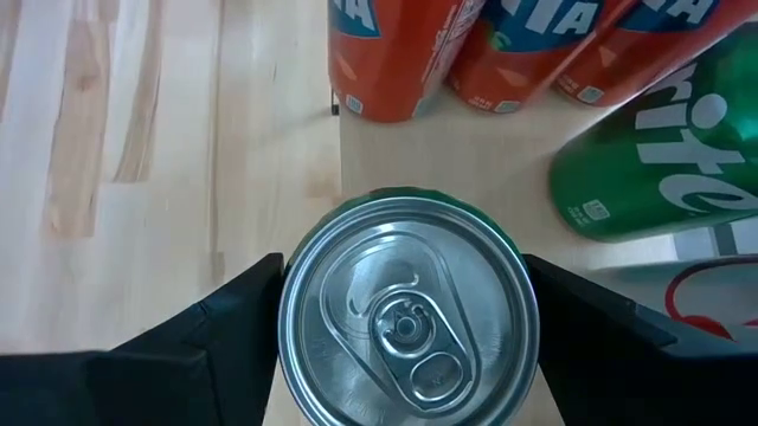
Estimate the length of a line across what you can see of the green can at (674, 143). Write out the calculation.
Physical size ≈ 5.8 cm
Opposite edges: (642, 95), (726, 221)
Size in pixels = √((726 - 642)² + (221 - 95)²) = 151 px
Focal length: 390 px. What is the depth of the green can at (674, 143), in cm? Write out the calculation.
Depth = focal length · physical size / size in pixels = 390 · 5.8 / 151 = 15.0 cm
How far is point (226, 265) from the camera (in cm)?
33.5
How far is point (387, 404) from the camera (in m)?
0.084
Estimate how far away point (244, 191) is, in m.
0.352
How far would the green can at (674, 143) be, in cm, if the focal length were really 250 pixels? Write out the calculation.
Depth = focal length · physical size / size in pixels = 250 · 5.8 / 151 = 9.6 cm
